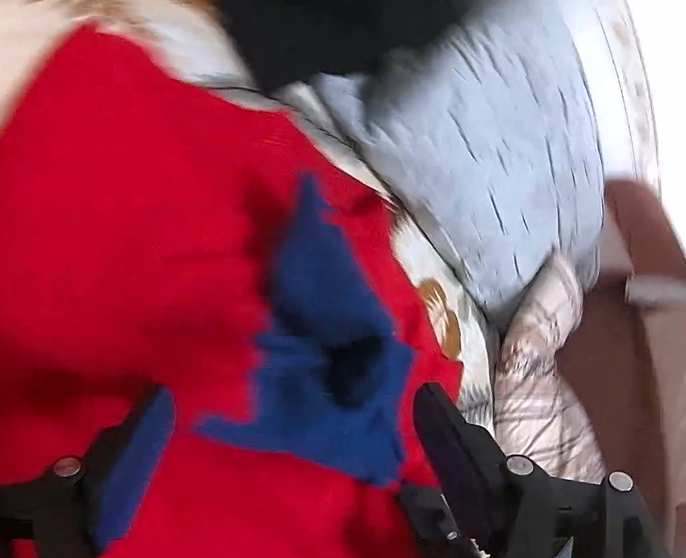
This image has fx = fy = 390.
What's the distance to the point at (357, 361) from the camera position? About 203 millimetres
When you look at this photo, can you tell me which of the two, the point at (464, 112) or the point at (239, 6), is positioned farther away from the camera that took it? The point at (464, 112)
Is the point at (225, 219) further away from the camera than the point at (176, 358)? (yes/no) Yes
